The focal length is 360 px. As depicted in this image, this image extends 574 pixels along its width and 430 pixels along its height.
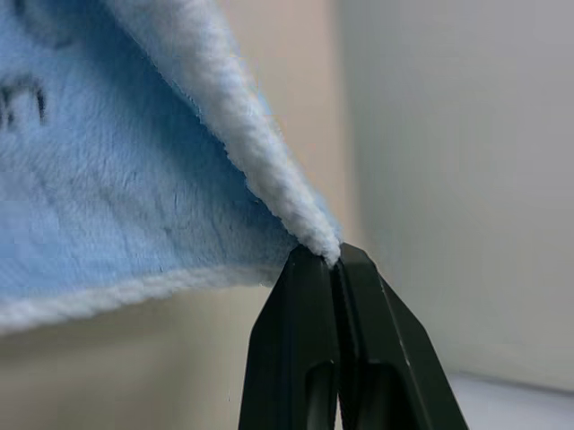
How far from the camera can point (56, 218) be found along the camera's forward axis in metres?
0.09

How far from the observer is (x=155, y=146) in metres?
0.09

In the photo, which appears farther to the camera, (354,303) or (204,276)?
(204,276)

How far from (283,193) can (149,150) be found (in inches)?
1.60

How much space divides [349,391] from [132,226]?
0.07 meters

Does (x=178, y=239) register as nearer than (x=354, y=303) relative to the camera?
No

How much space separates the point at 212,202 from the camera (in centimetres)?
9.5

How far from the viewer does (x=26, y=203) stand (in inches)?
3.38

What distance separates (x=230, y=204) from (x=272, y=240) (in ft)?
0.05

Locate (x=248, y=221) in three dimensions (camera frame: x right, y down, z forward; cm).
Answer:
(-0.9, 0.2, 9.4)

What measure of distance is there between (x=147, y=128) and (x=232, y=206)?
30mm

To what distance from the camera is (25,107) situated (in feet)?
0.28

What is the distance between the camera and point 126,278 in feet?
0.30

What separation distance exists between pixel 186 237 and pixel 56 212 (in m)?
0.03

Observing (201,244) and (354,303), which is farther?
(201,244)

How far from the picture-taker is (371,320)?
0.214 feet

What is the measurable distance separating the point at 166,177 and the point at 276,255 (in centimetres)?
3.6

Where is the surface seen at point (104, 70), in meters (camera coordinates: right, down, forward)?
(-0.046, -0.038, 0.091)

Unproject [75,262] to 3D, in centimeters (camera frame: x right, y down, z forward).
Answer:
(-5.3, 1.2, 9.0)

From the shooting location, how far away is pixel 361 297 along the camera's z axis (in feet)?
0.23

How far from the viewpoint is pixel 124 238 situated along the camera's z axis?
0.09 metres
